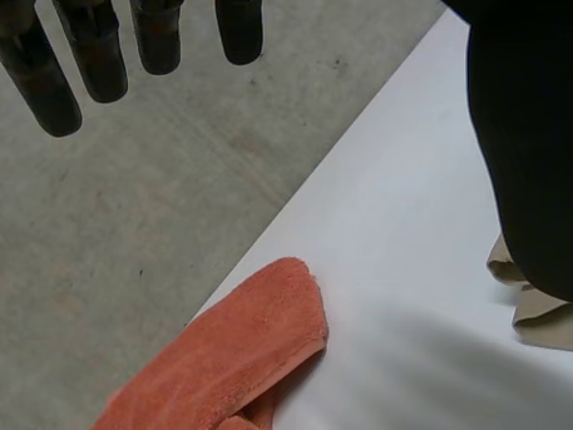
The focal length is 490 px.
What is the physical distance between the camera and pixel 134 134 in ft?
2.169

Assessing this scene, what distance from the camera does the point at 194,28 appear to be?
67.8 centimetres

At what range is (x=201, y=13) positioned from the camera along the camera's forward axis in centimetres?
68.0

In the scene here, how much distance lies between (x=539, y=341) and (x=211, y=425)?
199 millimetres

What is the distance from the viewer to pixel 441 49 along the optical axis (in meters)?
0.667

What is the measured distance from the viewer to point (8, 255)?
0.618 m

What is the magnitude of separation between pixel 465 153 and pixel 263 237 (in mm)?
345

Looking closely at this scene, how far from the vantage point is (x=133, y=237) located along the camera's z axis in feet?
2.195

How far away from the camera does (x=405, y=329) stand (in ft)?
1.051

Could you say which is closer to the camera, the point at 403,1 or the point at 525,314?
the point at 525,314

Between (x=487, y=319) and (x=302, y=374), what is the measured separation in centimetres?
15.1

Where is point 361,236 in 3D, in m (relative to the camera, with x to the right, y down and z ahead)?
(0.069, 0.020, 0.460)

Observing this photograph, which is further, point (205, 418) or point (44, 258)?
point (44, 258)

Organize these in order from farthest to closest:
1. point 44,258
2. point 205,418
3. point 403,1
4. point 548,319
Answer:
point 403,1 > point 44,258 > point 205,418 > point 548,319

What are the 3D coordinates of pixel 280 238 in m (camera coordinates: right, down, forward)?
(-0.009, 0.032, 0.644)

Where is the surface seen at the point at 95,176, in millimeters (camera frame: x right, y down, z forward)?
(-255, -52, 648)

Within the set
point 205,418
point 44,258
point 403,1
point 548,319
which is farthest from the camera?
point 403,1

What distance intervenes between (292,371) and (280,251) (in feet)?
0.779

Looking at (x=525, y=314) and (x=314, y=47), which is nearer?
(x=525, y=314)

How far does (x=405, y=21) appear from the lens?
2.562ft

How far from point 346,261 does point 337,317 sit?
0.070 meters

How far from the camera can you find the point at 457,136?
455mm

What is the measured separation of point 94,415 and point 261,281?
1.344 ft
